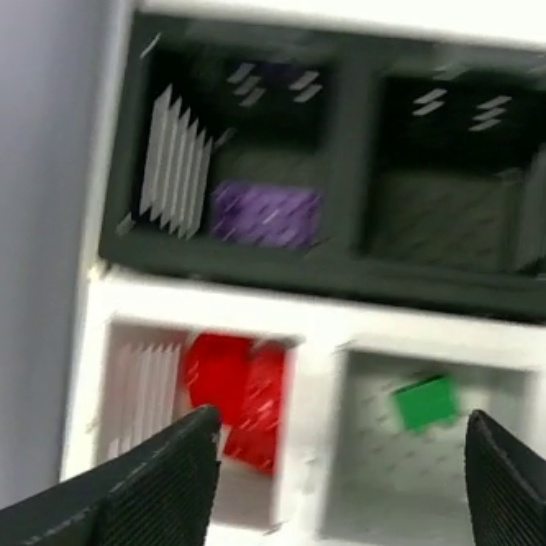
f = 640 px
- Would the green brick @ [427, 404] appear on the left or right if this photo were shown mirrored?
= left
- On which side should I place a label so it sits over the green brick @ [427, 404], right or left?
= right
- Scanning the photo bottom row first and moving up, which gets encountered later, the purple brick @ [256, 215] or the green brick @ [427, 404]?
= the purple brick
